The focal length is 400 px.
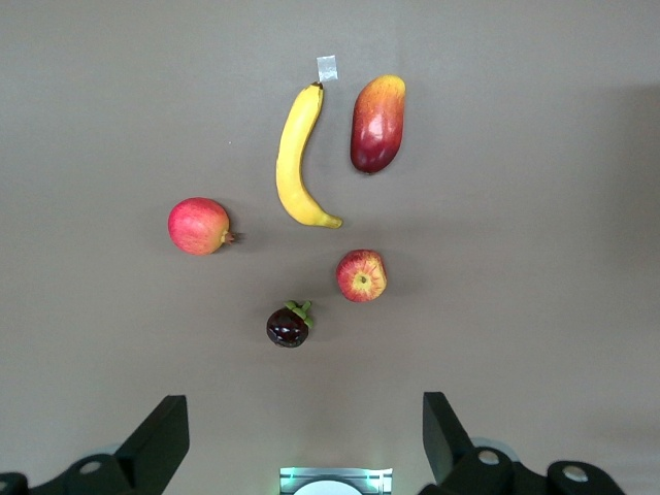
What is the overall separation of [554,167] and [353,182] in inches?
10.84

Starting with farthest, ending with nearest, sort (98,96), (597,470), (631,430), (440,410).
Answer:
(631,430) → (98,96) → (440,410) → (597,470)

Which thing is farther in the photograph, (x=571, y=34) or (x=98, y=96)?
(x=98, y=96)

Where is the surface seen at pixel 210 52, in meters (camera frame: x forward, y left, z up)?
(0.514, 0.158, 0.259)

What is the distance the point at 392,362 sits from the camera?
0.631 meters

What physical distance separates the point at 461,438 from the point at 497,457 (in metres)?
0.014

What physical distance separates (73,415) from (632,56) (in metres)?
0.990

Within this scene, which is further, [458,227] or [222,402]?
[222,402]

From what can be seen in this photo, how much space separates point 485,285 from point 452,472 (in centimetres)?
52.4

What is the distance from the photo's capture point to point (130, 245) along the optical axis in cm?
58.9

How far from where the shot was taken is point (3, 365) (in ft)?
2.134

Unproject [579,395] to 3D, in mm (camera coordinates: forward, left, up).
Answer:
(638, -396, -231)

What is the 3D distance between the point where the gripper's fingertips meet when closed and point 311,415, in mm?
540

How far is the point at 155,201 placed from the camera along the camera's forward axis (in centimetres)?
56.9

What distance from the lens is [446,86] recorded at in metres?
0.518

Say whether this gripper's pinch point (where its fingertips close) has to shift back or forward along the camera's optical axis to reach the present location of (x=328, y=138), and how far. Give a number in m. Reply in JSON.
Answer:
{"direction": "forward", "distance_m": 0.376}

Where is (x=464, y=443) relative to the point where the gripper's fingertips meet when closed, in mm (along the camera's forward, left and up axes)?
(-49, -48, 7)

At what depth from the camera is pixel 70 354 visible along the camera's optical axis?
0.642 m

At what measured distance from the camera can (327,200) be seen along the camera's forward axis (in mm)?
564

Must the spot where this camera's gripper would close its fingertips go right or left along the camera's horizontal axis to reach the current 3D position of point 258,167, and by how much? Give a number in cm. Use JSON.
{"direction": "left", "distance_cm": 9.3}

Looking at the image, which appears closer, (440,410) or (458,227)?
(440,410)

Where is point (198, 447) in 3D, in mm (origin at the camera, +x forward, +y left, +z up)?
(686, 233, -337)

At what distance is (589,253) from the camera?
22.58 inches

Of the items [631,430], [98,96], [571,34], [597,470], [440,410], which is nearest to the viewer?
[597,470]

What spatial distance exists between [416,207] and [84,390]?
0.615 meters

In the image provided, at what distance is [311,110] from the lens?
500mm

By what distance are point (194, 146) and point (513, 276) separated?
19.36 inches
